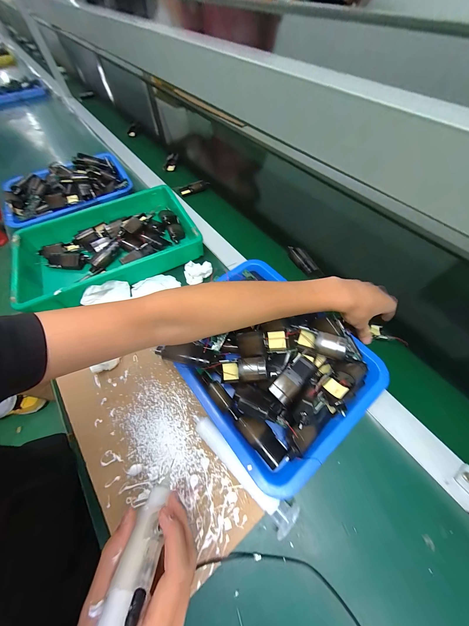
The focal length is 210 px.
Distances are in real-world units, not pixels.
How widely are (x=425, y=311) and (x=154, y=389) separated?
2.911ft

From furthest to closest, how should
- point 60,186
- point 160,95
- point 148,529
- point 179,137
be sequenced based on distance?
point 179,137 → point 160,95 → point 60,186 → point 148,529

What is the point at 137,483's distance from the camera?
0.298 meters

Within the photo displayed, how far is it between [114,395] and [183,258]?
0.300 meters

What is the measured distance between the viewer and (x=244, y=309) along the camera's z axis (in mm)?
263

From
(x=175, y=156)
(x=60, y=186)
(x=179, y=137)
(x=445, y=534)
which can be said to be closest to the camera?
(x=445, y=534)

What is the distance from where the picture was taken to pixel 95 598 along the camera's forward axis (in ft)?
0.540

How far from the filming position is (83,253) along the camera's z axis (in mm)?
515

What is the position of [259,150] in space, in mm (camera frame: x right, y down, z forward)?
(148, -969, 1277)

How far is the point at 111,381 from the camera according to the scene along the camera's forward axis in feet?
1.212

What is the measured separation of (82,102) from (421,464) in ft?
7.507

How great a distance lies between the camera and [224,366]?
348mm

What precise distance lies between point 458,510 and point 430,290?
0.668m

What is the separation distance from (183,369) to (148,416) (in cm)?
9.4

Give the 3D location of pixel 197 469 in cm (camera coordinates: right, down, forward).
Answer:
(-5.3, 22.2, 30.4)

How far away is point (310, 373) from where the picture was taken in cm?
31.2

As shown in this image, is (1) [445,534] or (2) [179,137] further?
(2) [179,137]

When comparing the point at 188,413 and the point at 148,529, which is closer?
the point at 148,529

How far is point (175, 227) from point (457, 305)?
885mm

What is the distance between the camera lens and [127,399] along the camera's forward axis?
35.4 centimetres

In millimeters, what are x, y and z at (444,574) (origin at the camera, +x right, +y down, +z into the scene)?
(248, 308, 252)

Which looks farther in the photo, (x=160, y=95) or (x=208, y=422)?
(x=160, y=95)

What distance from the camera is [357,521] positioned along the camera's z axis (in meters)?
0.278
